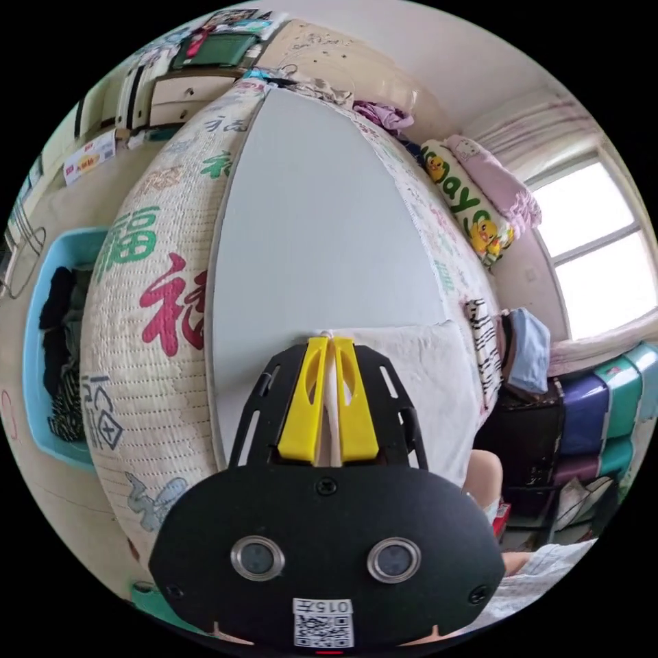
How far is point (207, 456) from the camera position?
0.412 feet

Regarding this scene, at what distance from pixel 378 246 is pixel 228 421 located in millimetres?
331

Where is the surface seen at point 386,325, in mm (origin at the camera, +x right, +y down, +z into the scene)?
(79, -15, 266)

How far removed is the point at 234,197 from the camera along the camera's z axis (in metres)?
0.186

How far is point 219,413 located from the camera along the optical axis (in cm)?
13.4

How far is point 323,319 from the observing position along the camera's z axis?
21.1cm

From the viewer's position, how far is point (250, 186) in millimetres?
201

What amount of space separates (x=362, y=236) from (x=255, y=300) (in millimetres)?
214

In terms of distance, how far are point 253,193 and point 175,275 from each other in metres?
0.147

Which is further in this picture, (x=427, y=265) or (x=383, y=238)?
(x=427, y=265)

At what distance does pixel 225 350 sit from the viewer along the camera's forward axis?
15.1cm

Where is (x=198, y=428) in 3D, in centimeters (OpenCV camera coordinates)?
(-11.4, 8.0, 13.0)

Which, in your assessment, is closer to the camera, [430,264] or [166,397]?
[166,397]

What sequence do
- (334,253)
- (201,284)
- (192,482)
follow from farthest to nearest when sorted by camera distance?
(334,253)
(201,284)
(192,482)

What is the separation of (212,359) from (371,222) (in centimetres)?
34.1

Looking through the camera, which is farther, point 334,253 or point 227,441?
point 334,253

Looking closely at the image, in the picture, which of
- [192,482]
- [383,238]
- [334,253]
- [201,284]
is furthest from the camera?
[383,238]

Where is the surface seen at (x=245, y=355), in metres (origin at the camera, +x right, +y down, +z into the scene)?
(-0.075, 0.017, 0.159)

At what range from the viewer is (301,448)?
0.061m

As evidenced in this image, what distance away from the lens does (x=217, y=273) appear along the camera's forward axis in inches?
6.33

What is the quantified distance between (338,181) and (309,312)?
30.1 cm

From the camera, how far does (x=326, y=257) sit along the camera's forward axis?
0.778 feet

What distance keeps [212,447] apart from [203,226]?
236 millimetres
